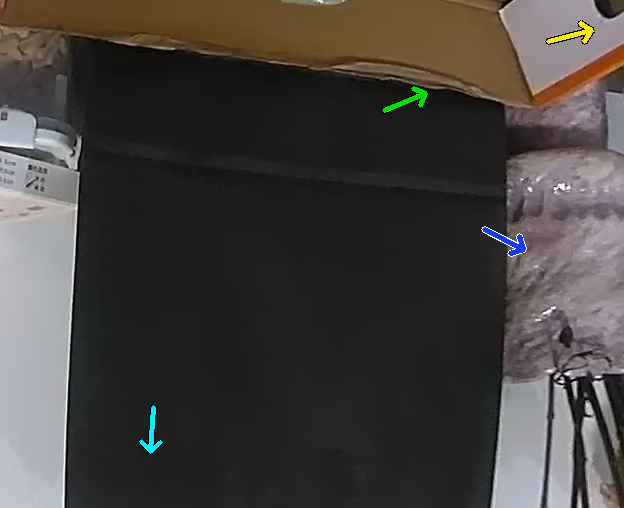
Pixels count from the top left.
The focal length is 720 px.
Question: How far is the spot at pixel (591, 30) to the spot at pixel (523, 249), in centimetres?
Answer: around 14.2 centimetres

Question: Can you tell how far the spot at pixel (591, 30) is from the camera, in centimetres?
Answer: around 37.4 centimetres

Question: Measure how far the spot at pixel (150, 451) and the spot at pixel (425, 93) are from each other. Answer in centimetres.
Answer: around 25.5 centimetres

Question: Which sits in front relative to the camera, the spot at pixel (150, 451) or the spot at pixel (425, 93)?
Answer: the spot at pixel (150, 451)

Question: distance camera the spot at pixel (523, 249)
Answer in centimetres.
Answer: around 44.6 centimetres

